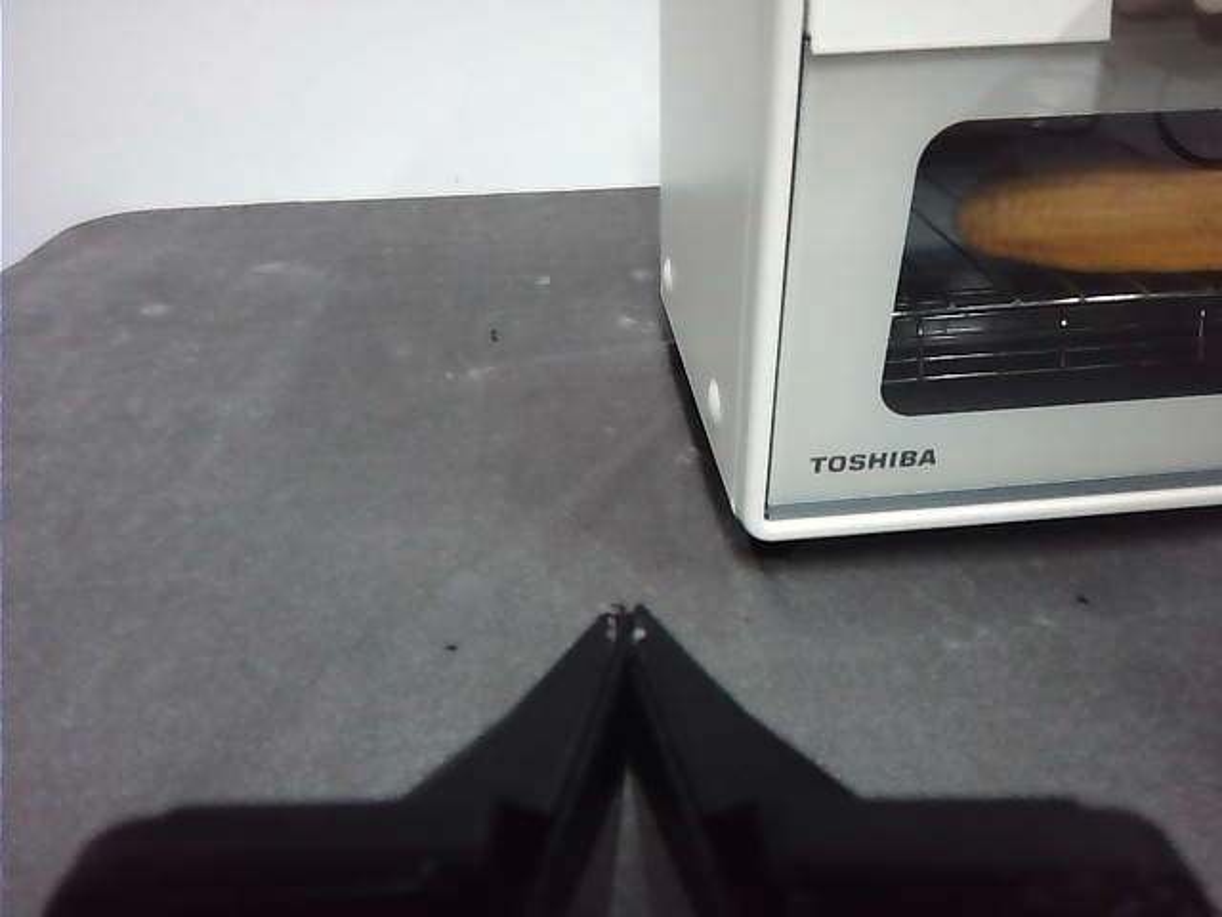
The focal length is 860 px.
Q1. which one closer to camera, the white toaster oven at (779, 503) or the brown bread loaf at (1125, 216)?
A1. The brown bread loaf

